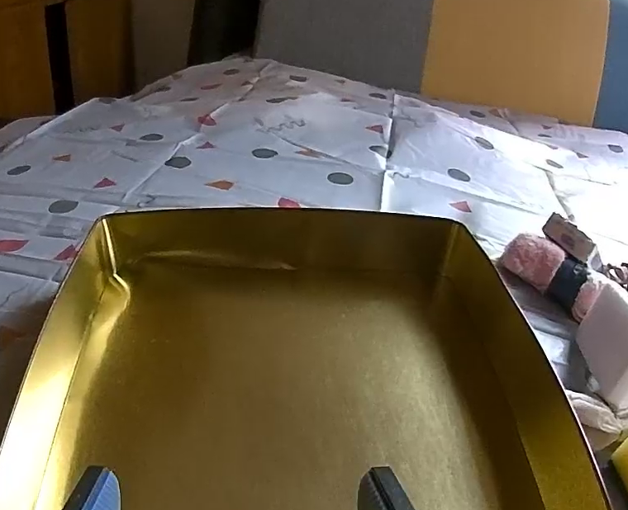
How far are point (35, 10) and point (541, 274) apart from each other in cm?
119.8

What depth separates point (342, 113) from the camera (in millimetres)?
722

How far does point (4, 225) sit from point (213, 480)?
346mm

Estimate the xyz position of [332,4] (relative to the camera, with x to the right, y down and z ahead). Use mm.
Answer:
(58, -557, 1031)

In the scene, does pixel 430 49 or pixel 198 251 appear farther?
pixel 430 49

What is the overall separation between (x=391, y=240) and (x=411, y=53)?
0.77 meters

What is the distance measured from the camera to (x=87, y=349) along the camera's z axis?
0.30 m

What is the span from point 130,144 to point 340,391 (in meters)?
0.44

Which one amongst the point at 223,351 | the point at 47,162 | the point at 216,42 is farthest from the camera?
the point at 216,42

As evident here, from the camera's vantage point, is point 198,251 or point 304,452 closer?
point 304,452

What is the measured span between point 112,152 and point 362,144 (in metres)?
0.31

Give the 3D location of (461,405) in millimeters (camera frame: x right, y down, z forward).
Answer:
(95, 91, 300)

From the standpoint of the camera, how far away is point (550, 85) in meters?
0.96

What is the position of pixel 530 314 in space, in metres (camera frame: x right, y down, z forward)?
(0.180, 0.042, 0.392)

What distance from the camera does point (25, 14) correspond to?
38.09 inches

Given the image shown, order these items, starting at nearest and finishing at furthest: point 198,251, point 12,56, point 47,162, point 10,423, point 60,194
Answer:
point 10,423
point 198,251
point 60,194
point 47,162
point 12,56

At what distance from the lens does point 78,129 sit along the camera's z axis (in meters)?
0.65

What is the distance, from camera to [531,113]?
98.8 centimetres

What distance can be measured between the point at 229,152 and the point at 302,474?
0.42 metres

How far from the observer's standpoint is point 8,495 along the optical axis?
0.17 m

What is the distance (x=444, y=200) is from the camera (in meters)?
0.55

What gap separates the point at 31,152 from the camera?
22.82 inches

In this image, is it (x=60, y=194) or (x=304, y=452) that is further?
(x=60, y=194)
